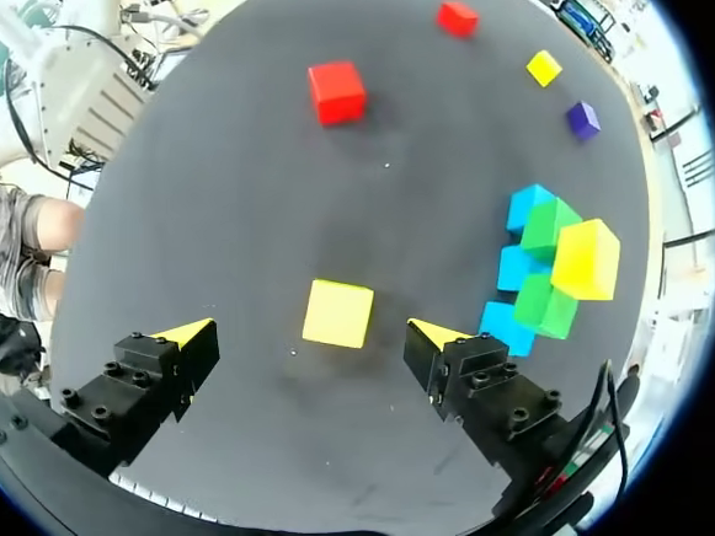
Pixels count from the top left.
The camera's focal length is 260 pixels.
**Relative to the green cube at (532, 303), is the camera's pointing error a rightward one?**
no

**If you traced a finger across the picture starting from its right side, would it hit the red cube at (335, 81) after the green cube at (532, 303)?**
yes

